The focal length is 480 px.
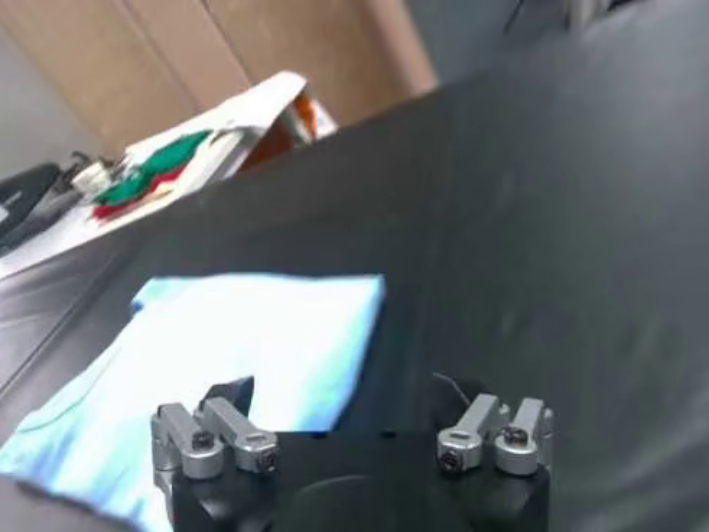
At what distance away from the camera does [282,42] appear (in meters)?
1.791

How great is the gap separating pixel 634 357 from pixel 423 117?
26.6cm

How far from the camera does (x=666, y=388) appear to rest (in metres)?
0.157

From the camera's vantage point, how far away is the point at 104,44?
1.895m

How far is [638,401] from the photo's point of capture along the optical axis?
15.9cm

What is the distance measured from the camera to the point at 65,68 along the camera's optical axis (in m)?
1.952

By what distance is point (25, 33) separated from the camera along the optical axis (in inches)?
73.24

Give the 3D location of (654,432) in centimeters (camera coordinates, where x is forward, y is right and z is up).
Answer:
(15.0, 9.2, -5.1)

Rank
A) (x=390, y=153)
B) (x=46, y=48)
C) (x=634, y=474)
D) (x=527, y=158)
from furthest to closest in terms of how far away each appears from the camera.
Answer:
1. (x=46, y=48)
2. (x=390, y=153)
3. (x=527, y=158)
4. (x=634, y=474)

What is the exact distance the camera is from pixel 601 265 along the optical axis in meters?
0.202

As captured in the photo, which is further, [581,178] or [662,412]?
[581,178]

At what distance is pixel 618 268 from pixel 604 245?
15mm

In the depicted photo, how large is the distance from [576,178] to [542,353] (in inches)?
4.04

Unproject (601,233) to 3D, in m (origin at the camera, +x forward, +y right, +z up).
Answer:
(0.213, 0.106, 0.014)

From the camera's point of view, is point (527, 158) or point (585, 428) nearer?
point (585, 428)

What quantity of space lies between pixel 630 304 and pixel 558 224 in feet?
0.188

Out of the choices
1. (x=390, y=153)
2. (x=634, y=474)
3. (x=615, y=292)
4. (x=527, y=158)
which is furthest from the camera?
(x=390, y=153)

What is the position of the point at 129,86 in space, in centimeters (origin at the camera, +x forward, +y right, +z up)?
(198.9, -97.1, 77.3)

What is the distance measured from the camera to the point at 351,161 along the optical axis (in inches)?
16.13

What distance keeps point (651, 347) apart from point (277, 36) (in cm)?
187.9

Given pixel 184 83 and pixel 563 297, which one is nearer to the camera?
pixel 563 297

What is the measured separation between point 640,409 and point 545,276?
70mm

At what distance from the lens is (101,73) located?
1.964 m
